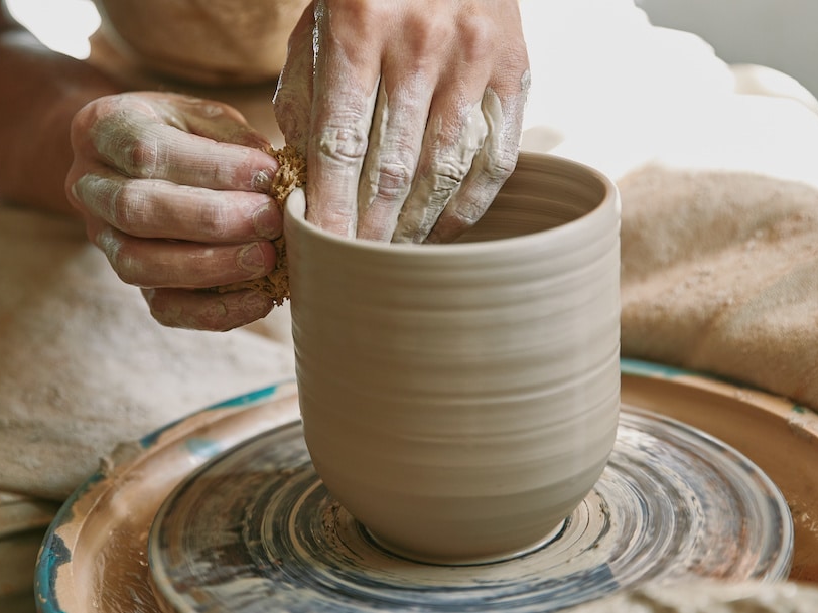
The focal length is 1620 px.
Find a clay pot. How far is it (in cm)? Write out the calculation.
Pixel: (463, 367)
Edge pixels: (379, 540), (565, 161)
Apparent size = sqrt((565 - 379)^2 + (540 - 161)^2) = 422 px
Actual size: about 14.5 cm
Depth = focal length * actual size / apparent size = 1620 * 14.5 / 422 = 55.7 cm
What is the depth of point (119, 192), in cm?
62.5
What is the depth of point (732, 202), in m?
0.763
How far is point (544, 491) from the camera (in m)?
0.566
